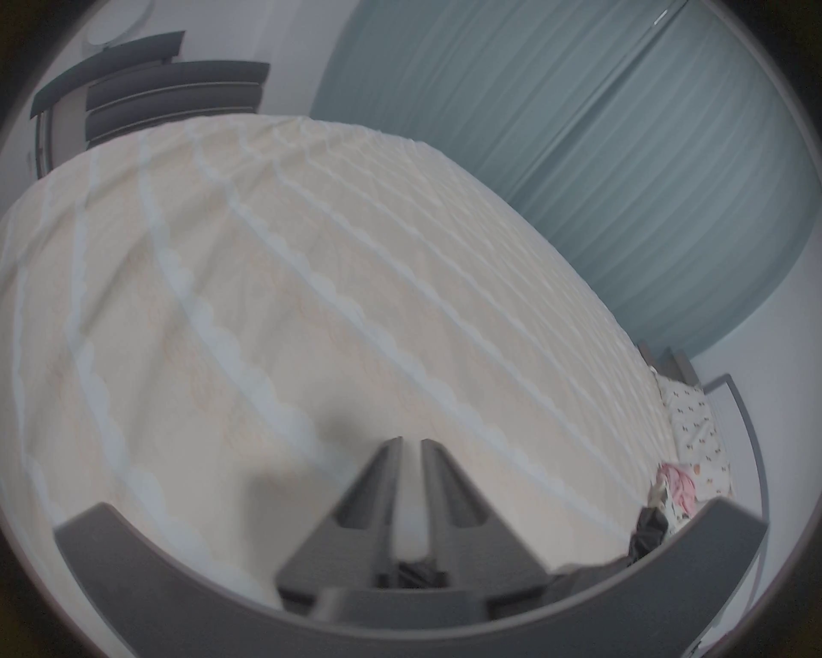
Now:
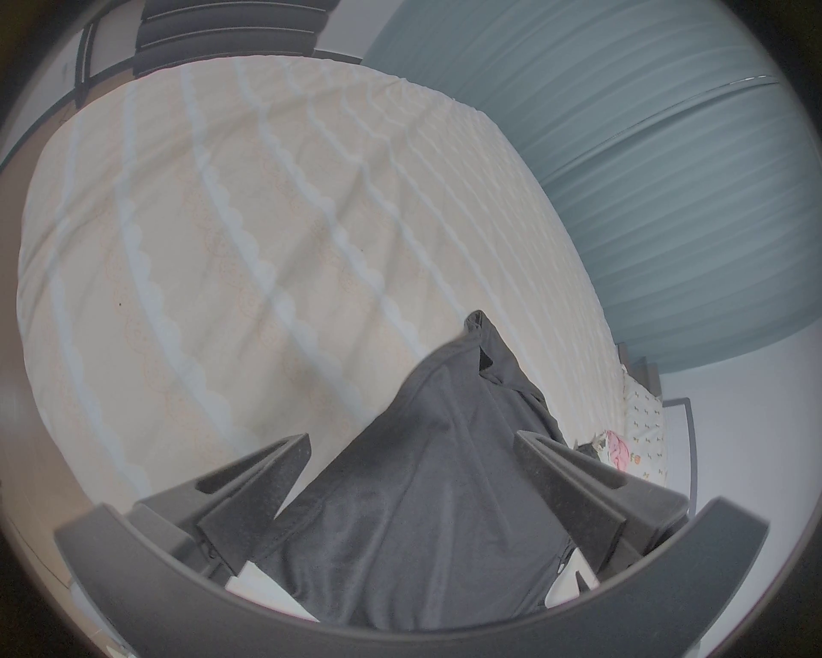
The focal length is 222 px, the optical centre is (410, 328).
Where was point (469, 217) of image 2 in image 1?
[375, 249]
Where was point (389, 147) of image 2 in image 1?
[235, 186]
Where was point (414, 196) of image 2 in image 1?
[251, 242]
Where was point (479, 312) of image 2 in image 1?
[383, 451]
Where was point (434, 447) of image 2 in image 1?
out of view
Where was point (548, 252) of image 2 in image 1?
[532, 268]
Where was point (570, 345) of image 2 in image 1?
[597, 388]
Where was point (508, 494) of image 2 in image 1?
out of view
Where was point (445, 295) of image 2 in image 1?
[287, 432]
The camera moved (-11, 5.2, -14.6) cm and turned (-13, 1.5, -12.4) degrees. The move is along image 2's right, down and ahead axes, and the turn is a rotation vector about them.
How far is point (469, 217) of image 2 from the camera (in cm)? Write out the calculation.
In image 1: (375, 249)
Lens distortion: too large to triangulate
Depth by eye ≈ 32.7 cm
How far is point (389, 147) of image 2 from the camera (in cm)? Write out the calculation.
In image 1: (235, 186)
Lens distortion: too large to triangulate
Depth by eye ≈ 26.3 cm
